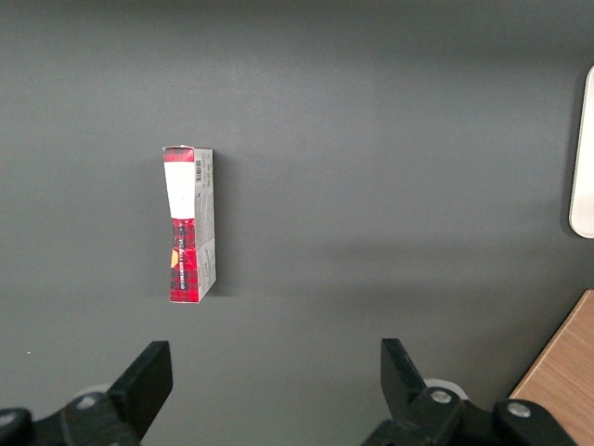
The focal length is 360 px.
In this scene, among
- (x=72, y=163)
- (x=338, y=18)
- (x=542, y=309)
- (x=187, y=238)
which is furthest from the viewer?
(x=542, y=309)

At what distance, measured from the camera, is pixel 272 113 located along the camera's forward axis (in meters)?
0.520

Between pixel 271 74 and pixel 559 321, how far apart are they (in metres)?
0.594

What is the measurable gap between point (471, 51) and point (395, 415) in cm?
54.1

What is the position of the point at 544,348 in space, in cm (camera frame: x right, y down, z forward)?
(39.6, 19.6, 57.9)

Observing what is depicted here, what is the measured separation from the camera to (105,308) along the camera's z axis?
57.6 centimetres

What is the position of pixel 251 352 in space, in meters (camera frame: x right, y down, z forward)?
(-0.078, 0.205, 0.591)

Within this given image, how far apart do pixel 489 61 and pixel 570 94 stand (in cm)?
12.9

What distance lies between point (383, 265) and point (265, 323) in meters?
0.211

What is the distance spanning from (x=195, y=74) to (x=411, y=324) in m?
0.504

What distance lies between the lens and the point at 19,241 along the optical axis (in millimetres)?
555

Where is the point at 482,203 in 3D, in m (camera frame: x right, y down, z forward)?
(0.277, -0.036, 0.544)

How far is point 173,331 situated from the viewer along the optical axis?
1.924 ft

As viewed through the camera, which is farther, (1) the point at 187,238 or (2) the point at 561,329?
(2) the point at 561,329

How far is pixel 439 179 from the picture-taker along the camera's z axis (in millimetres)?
537

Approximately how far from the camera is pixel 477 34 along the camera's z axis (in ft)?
1.637

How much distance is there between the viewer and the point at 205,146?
0.528 m

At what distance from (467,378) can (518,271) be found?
20.0 cm

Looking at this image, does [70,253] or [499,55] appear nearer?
[499,55]

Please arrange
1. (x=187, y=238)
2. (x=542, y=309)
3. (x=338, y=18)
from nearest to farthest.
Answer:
1. (x=187, y=238)
2. (x=338, y=18)
3. (x=542, y=309)

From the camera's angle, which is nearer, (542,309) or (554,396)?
(554,396)

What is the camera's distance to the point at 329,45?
1.646 ft

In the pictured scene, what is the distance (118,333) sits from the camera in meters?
0.585
